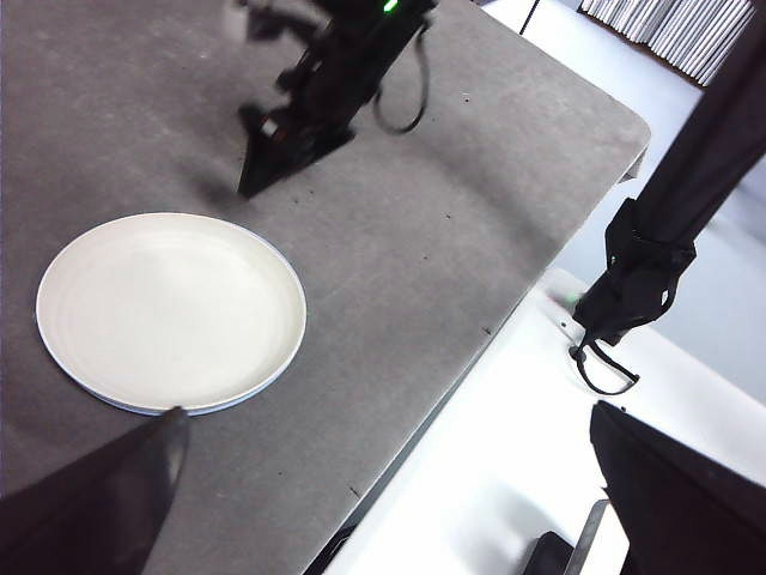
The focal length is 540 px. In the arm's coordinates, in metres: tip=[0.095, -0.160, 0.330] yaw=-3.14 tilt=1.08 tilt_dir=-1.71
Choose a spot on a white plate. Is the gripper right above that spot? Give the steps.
White plate: pixel (166, 310)
Spot straight below the gripper: below the image
Offset right in the image: about -0.127 m
Offset up in the image: about 0.234 m
Image right, in the arm's axes = (cos(yaw), sin(yaw)) = (cos(-3.14), sin(-3.14)) = (-1.000, -0.002)
Image up, in the arm's axes = (-sin(yaw), cos(yaw)) = (0.002, -1.000)
Move = offset right * image right + offset up * image up = -0.127 * (-1.000, -0.002) + 0.234 * (0.002, -1.000) = (0.127, -0.234) m
Target = tip + move = (0.095, -0.160) + (0.127, -0.234) = (0.222, -0.394) m
Length of the move = sqrt(0.127^2 + (-0.234)^2) = 0.266 m
Lined up (within 0.02 m)? 0.266 >= 0.02, so no
